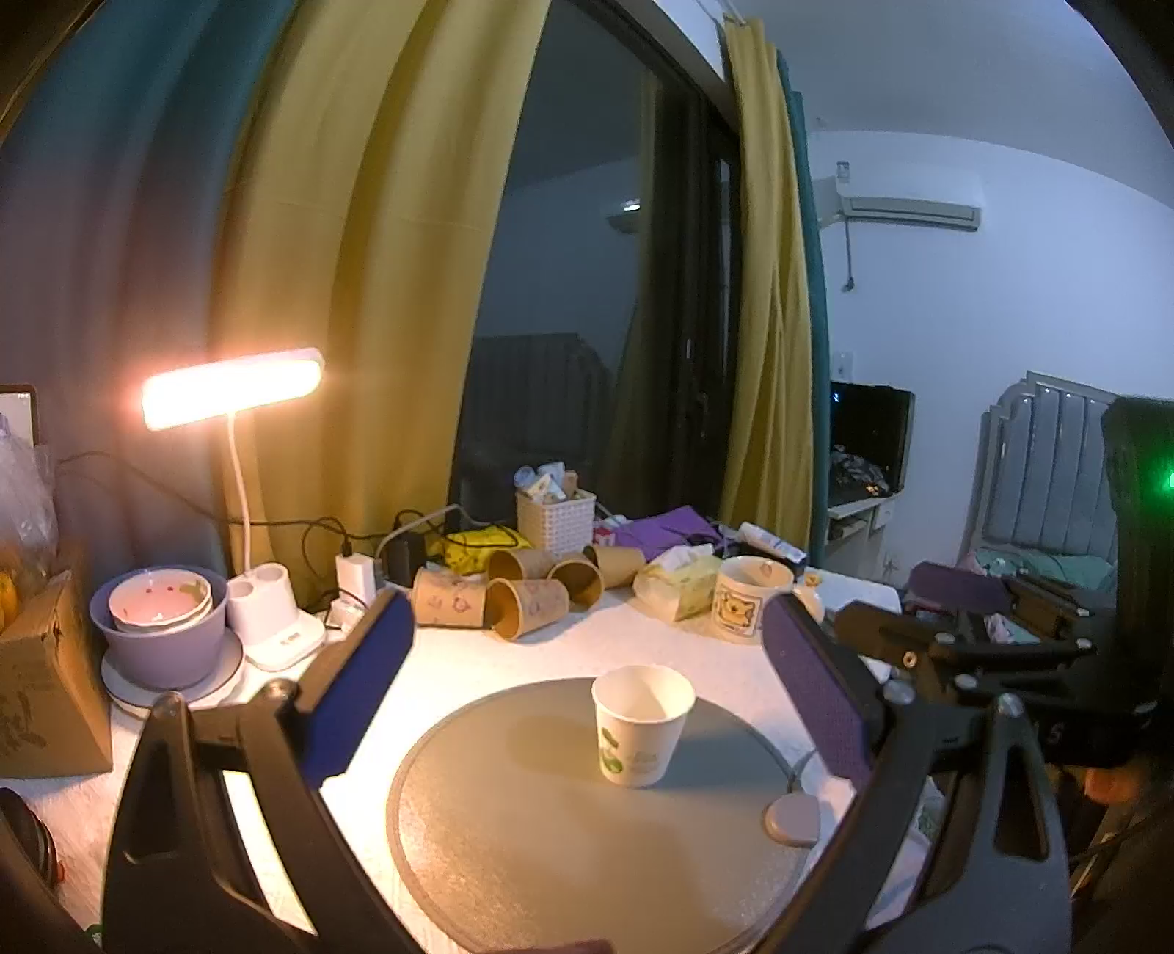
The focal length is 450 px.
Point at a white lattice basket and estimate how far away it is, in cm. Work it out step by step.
Location: (560, 528)
Edge pixels: (518, 524), (592, 520)
Apparent size = sqrt((592 - 518)^2 + (524 - 520)^2) = 74 px
Real size: about 11.8 cm
Distance = focal length * real size / apparent size = 450 * 11.8 / 74 = 71.8 cm
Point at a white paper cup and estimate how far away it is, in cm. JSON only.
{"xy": [642, 704], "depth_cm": 32.3}
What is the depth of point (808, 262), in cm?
119.1
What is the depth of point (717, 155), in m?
1.206
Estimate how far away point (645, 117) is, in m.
1.118
